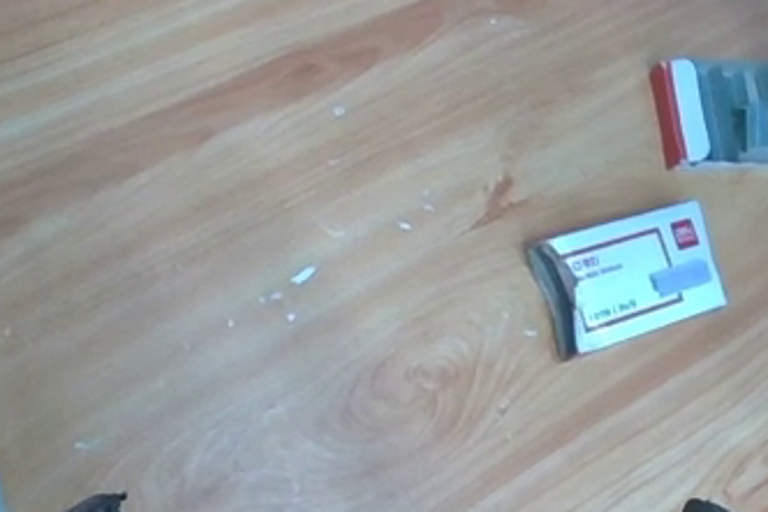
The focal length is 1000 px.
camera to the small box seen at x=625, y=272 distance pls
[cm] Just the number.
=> 33.3
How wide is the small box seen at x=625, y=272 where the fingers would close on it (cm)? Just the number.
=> 3.8
